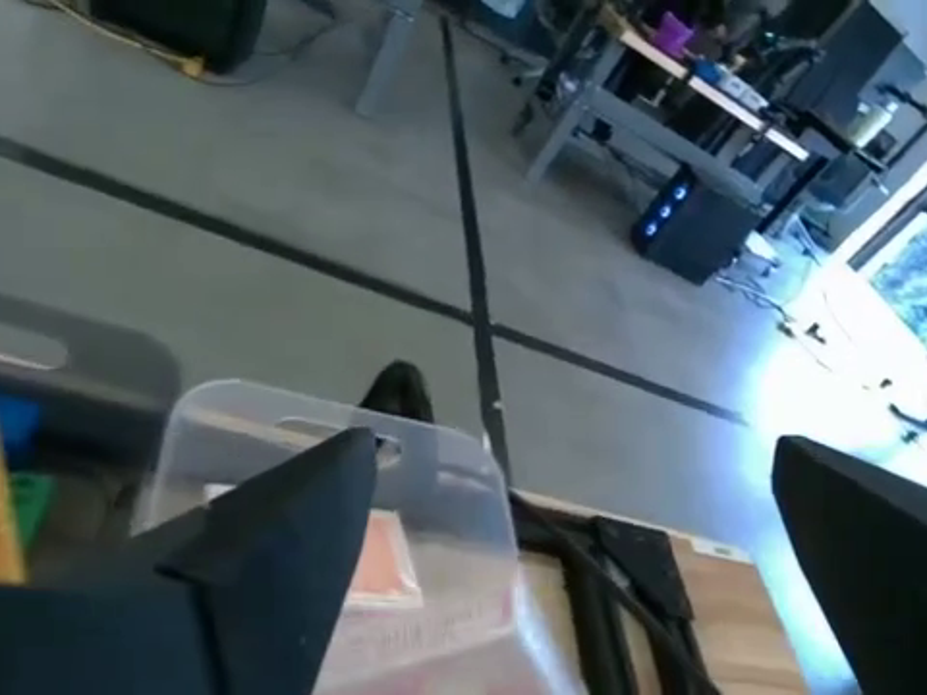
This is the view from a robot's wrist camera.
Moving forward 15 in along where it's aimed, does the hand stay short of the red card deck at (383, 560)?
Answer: no
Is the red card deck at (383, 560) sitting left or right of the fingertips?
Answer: left
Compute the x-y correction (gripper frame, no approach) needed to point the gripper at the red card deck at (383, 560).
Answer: left by 3.1 in, down by 6.0 in
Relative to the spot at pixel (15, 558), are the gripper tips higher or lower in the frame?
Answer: higher
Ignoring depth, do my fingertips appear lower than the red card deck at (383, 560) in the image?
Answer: no
